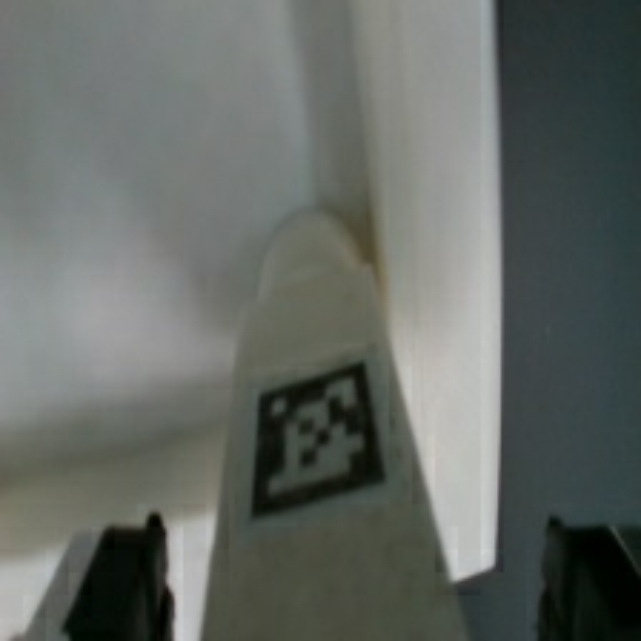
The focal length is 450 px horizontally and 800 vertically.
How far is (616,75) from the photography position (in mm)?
129

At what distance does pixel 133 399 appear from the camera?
0.138 metres

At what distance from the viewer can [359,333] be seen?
9.3 centimetres

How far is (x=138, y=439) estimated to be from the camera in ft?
0.462

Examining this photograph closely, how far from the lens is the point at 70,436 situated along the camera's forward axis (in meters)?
0.139

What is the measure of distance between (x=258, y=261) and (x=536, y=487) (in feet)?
0.350

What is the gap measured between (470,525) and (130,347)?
0.333 ft

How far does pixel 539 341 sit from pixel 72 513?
0.146 m

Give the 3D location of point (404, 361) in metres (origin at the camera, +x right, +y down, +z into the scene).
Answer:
(0.020, 0.006, 0.111)

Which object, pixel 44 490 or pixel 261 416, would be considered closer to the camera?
pixel 261 416

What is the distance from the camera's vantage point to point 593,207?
5.39 inches

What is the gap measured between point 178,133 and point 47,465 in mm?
75

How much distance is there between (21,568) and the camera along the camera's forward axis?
0.414 ft

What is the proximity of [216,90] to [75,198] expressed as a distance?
42mm

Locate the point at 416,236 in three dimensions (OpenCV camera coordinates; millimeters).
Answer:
(21, -10, 104)

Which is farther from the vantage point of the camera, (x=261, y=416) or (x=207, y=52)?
(x=207, y=52)

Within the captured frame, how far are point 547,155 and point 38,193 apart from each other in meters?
0.142

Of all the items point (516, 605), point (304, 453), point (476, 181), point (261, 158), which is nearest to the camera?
point (304, 453)

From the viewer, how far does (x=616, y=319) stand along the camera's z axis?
0.479ft

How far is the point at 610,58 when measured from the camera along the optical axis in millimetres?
127

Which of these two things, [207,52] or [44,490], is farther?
[44,490]

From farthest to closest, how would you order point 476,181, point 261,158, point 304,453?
point 261,158 > point 476,181 > point 304,453

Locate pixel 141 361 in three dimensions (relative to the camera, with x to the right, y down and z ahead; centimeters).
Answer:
(-5.5, 0.8, 13.5)
